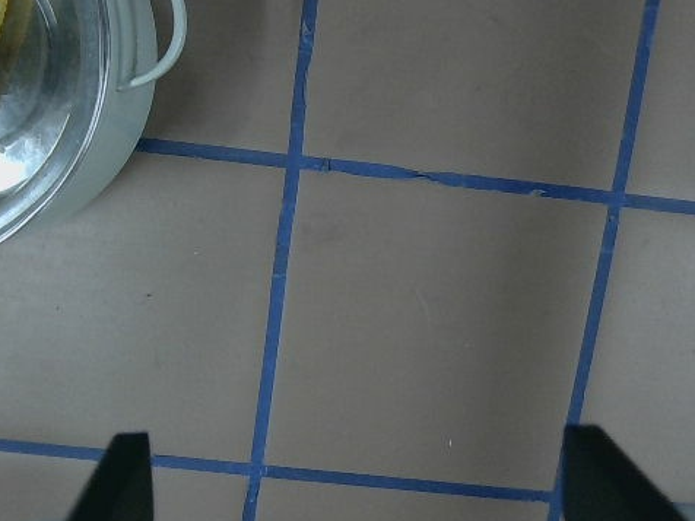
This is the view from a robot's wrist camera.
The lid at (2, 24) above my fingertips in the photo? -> yes
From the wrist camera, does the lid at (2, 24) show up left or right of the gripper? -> left
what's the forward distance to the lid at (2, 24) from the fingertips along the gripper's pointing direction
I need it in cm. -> around 26.8cm
